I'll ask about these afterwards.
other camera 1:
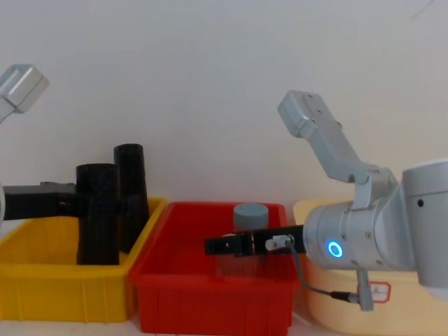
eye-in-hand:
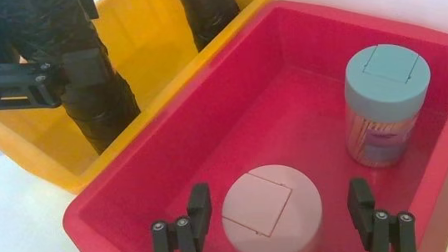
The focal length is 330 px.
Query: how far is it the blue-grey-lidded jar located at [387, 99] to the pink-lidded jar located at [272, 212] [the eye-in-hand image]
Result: Approximately 9.3 centimetres.
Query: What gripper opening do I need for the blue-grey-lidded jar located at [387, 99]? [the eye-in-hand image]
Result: Approximately 4.5 centimetres.
